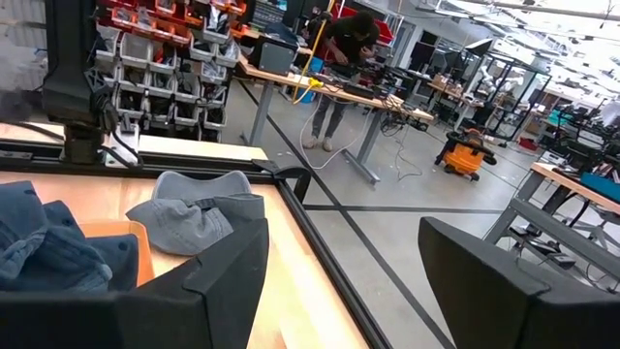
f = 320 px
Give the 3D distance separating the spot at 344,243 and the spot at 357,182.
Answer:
1.03 m
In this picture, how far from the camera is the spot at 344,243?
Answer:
2.05 m
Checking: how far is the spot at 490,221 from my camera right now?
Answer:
3.10 m
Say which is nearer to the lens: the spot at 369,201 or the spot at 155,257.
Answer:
The spot at 155,257
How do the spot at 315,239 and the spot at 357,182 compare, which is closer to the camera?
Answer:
The spot at 315,239
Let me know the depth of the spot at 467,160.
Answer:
4.03 m
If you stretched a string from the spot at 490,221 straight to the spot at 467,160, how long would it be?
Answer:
1.16 m
